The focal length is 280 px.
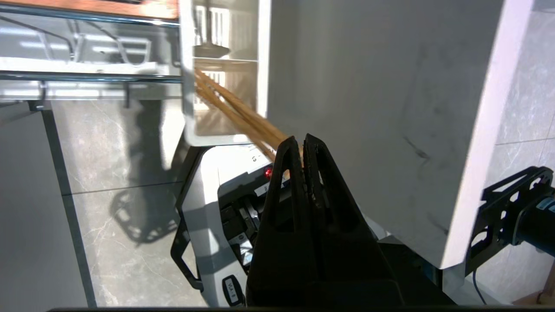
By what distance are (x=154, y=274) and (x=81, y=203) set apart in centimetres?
36.8

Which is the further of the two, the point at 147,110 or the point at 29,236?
the point at 147,110

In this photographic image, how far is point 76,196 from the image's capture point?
78.0 centimetres

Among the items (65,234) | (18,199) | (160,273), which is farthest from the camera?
(160,273)

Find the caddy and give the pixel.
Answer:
(187,86)

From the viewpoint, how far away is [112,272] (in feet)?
2.975

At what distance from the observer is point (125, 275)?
3.067 ft

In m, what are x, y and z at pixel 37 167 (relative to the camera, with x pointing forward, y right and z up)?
(0.588, -0.502, -0.017)

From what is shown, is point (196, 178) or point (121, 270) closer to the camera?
point (196, 178)

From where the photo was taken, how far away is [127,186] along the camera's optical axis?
0.827m

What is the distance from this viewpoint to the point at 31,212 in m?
0.545

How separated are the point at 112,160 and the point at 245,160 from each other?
40.9 centimetres

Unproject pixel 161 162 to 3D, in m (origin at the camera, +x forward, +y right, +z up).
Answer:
(0.839, -0.342, -0.007)

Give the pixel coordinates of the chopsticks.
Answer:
(234, 108)

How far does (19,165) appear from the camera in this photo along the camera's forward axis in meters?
0.521

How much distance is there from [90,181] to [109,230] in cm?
17.3

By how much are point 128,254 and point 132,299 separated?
0.208 metres

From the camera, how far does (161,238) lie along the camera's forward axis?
941mm

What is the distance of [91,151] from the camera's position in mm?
747
